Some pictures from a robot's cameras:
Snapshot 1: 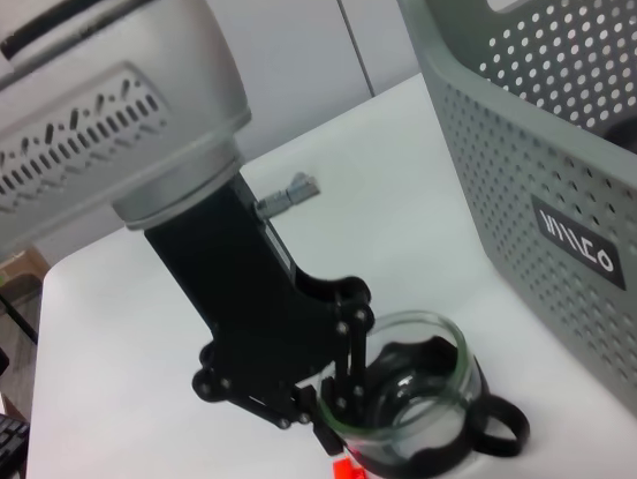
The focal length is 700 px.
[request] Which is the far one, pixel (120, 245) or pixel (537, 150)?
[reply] pixel (120, 245)
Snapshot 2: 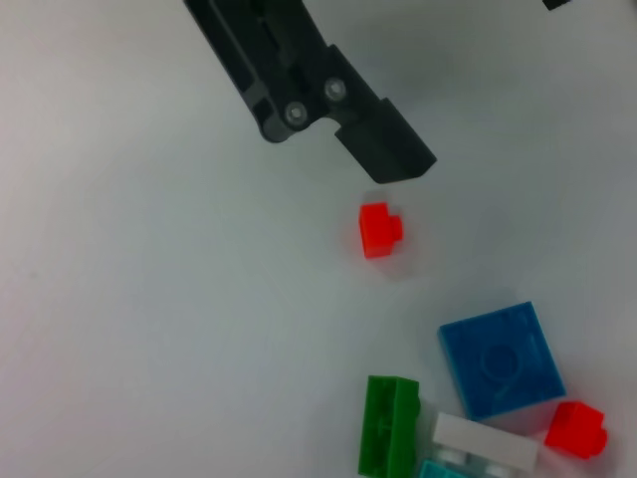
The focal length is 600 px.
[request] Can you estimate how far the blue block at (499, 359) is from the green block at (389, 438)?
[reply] 1.7 inches
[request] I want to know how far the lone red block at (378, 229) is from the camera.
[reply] 8.1 inches
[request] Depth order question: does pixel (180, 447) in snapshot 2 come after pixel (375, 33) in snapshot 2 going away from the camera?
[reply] no
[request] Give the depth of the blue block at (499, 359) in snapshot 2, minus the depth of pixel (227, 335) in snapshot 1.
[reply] -3.3 inches
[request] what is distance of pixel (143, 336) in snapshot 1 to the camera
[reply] 20.9 inches
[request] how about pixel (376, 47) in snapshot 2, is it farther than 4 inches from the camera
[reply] yes
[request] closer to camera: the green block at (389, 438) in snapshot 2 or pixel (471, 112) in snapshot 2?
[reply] the green block at (389, 438) in snapshot 2
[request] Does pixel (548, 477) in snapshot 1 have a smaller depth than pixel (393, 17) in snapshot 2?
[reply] no
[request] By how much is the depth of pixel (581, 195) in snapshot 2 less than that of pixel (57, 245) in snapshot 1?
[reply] 21.0 inches
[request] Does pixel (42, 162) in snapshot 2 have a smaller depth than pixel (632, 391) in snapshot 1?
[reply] yes
